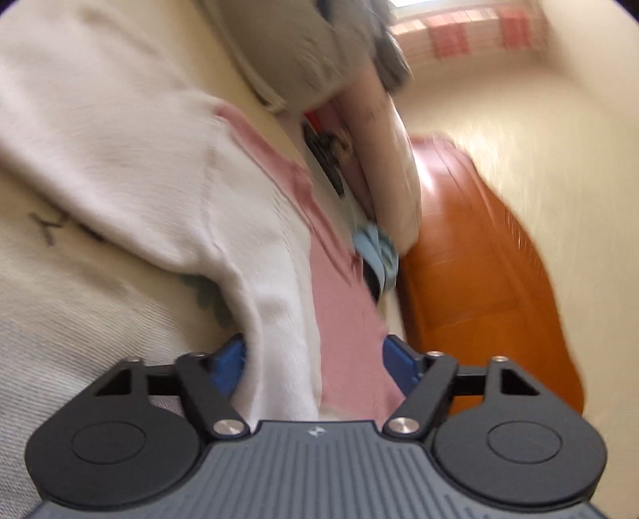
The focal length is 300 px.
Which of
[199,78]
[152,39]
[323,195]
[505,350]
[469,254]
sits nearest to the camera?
[152,39]

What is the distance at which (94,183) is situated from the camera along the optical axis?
88 millimetres

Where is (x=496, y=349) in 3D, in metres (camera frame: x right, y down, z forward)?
(0.608, 0.272, 0.843)

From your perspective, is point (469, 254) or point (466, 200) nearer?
point (469, 254)

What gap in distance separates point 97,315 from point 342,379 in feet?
0.76

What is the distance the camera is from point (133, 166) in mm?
110

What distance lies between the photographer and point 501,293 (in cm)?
95.2

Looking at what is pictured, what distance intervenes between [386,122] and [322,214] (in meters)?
0.42

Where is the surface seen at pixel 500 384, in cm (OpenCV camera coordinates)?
(5.3, 3.3, 6.8)

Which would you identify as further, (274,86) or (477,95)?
(477,95)

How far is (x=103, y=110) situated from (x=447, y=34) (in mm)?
2496

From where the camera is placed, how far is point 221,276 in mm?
137

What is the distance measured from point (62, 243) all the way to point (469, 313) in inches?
42.50

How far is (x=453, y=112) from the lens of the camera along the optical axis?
1720 mm

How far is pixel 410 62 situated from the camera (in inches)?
70.96

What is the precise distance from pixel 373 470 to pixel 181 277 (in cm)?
11.9

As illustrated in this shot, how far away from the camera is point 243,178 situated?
214 millimetres

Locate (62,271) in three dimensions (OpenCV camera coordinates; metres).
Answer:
(-0.085, 0.001, 0.072)

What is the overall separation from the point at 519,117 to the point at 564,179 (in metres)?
0.62

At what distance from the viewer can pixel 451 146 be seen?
1497 mm

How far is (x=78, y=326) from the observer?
0.07 metres

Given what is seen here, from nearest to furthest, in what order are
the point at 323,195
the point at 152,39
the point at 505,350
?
the point at 152,39 < the point at 323,195 < the point at 505,350

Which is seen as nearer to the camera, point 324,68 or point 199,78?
point 199,78
